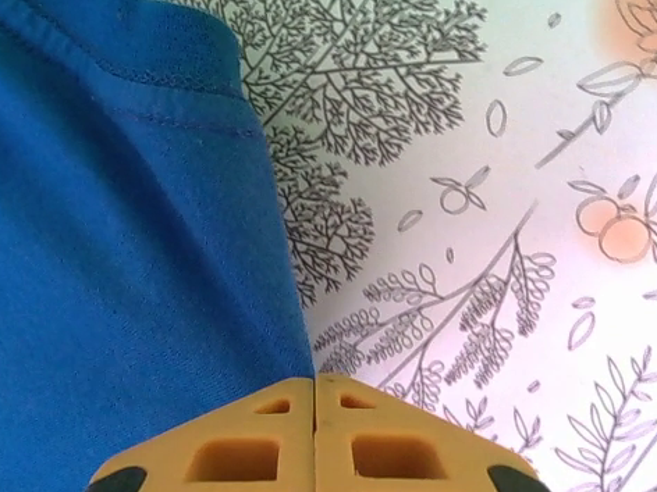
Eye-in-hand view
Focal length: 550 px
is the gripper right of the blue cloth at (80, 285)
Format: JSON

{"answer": true}

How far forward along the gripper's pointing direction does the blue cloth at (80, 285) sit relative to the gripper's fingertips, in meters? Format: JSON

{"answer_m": 0.049}

